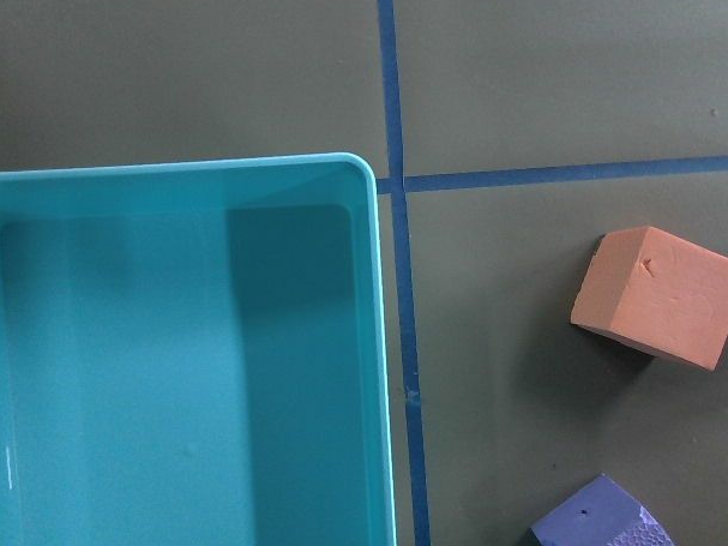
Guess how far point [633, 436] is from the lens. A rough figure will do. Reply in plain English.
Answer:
Approximately 14 in.
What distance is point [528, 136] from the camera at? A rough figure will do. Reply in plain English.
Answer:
Roughly 14 in from the viewpoint.
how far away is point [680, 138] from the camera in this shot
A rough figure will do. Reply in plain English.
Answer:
About 14 in.
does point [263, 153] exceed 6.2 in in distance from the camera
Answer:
yes
